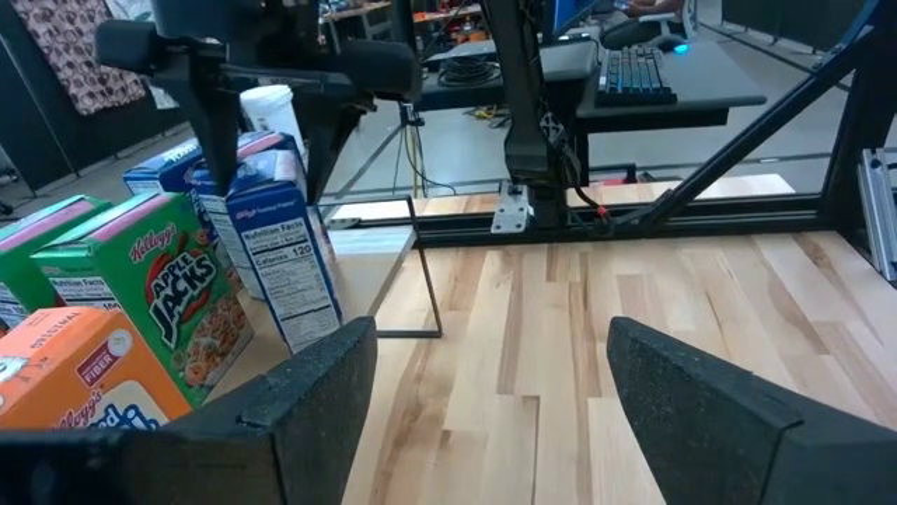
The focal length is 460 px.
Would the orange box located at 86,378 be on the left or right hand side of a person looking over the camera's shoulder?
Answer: left
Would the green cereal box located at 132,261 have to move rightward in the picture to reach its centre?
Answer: yes
